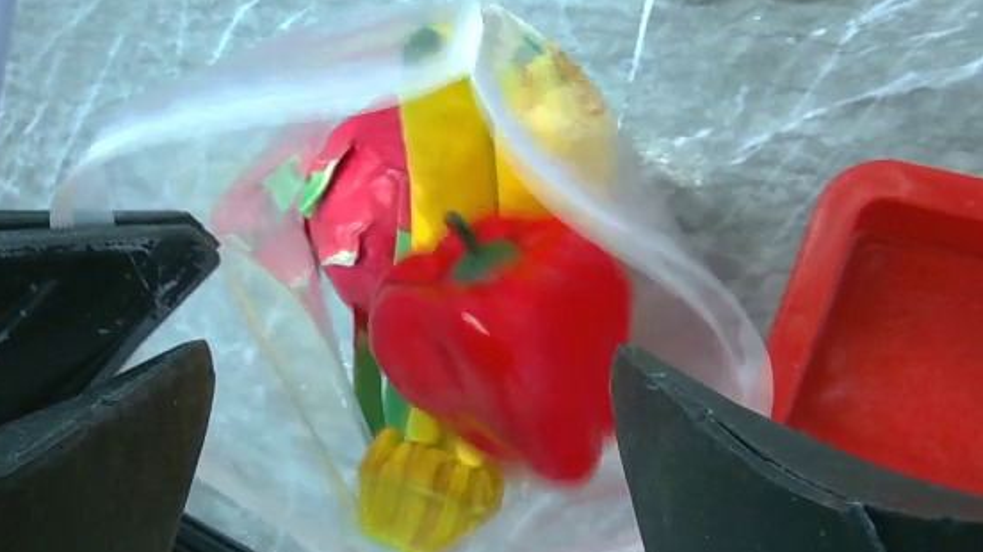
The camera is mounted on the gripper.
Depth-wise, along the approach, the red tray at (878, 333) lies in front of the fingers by 93 mm.
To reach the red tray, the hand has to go right.
